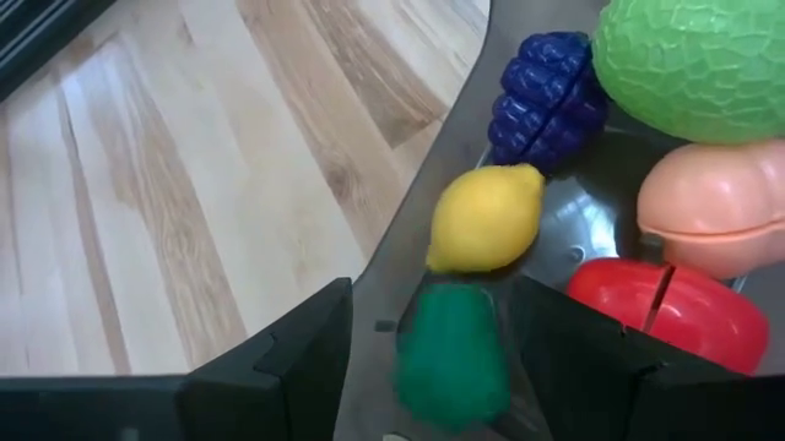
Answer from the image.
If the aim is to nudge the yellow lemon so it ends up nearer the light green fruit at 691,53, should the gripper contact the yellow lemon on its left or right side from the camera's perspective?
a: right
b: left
b
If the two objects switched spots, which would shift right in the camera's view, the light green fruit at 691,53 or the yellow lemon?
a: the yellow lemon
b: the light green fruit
a
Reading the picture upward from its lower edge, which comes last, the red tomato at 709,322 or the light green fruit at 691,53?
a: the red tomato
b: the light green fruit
b
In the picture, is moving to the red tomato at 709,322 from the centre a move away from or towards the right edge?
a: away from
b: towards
b
